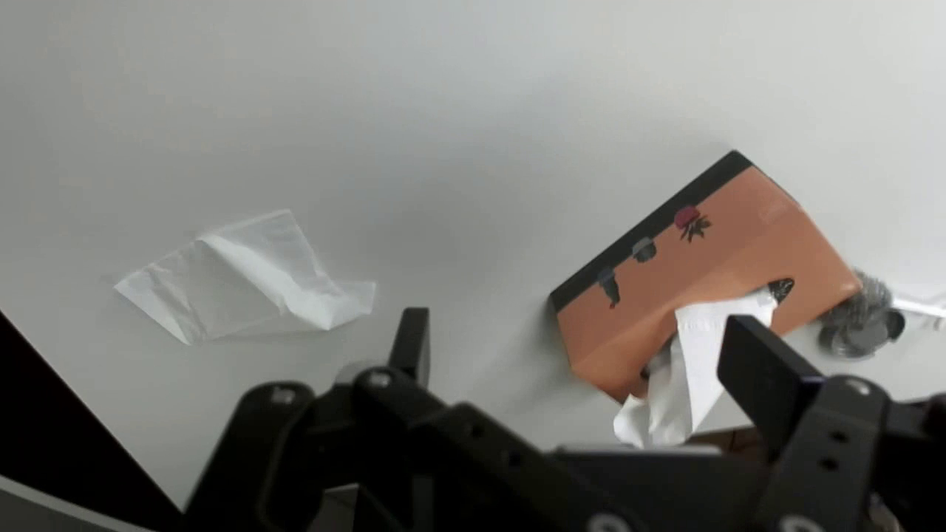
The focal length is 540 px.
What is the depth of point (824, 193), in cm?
55.1
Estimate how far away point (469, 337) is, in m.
0.639
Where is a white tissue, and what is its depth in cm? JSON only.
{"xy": [244, 283], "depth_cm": 56.9}
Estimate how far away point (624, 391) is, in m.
0.525
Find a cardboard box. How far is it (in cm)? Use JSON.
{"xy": [730, 239], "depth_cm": 44.9}
